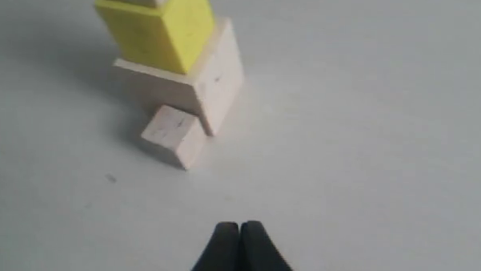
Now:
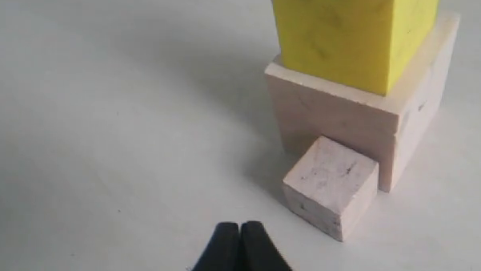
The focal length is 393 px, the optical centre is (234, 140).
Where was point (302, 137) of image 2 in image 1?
[154, 106]
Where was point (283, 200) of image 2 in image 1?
[149, 152]
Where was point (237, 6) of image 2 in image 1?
hidden
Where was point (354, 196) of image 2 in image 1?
[182, 138]
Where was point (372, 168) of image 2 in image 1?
[193, 120]
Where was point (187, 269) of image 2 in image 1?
[86, 209]
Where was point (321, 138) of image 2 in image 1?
[163, 106]
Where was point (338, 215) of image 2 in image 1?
[174, 151]
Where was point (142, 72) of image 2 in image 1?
[33, 72]
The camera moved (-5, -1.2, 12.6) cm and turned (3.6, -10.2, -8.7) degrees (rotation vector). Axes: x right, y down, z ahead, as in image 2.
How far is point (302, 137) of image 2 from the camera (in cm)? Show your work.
In image 1: (154, 106)
Lens distortion: small
Corrected for the turn = (154, 106) rotated by (-3.6, 10.2, 8.7) degrees = (229, 125)
Disparity in x = 229 − 302 = -73 px
Pixels from centre = 229 − 234 = -5 px
Depth = (focal length × move right − pixels from centre × move ahead) / disparity = (393 × (-5) − (-5) × 12.6) / (-73) = (-1965 − (-63)) / (-73) = -1902 / (-73) = 26.1 cm
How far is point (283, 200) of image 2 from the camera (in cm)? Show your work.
In image 1: (149, 152)
Lens distortion: small
Corrected for the turn = (149, 152) rotated by (-3.6, 10.2, 8.7) degrees = (217, 169)
Disparity in x = 217 − 283 = -66 px
Pixels from centre = 217 − 234 = -17 px
Depth = (focal length × move right − pixels from centre × move ahead) / disparity = (393 × (-5) − (-17) × 12.6) / (-66) = (-1965 − (-214.2)) / (-66) = -1750.8 / (-66) = 26.5 cm
